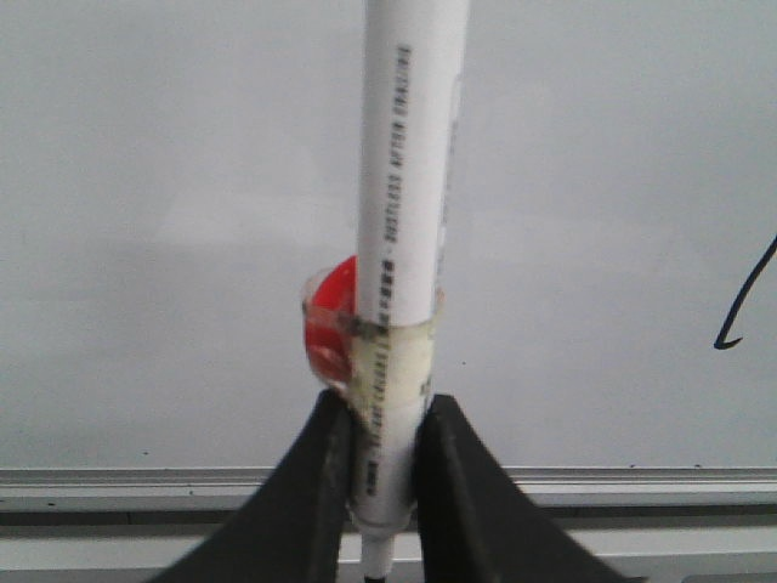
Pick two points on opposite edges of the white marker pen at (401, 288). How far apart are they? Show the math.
True span ≈ 1.3 cm
Edges: (357, 286), (437, 290)
Apparent span = √((437 − 357)² + (290 − 286)²) = 80 px
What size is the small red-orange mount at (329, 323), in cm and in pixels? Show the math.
True span ≈ 2.1 cm
Edges: (326, 381), (332, 270)
Apparent span = √((332 − 326)² + (381 − 270)²) = 111 px
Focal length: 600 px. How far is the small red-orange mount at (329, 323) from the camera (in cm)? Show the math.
Depth = focal length × true span / apparent span = 600 × 2.1 / 111 = 11.4 cm
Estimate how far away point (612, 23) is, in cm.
15.5
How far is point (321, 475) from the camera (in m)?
0.08
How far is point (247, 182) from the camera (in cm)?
16.7
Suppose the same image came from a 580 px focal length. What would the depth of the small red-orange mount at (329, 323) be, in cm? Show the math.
Depth = focal length × true span / apparent span = 580 × 2.1 / 111 = 11.0 cm
